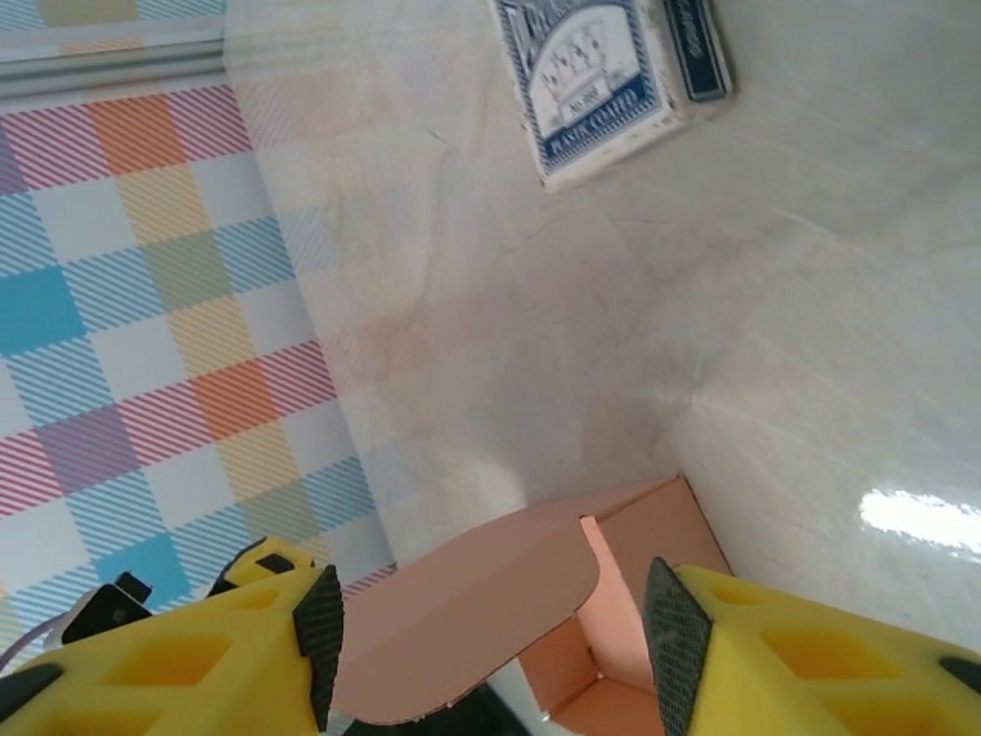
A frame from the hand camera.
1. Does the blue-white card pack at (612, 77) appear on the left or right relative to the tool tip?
right
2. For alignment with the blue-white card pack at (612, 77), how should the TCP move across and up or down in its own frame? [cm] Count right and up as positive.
(3.1, 7.2)
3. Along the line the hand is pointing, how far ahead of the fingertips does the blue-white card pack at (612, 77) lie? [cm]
10.1
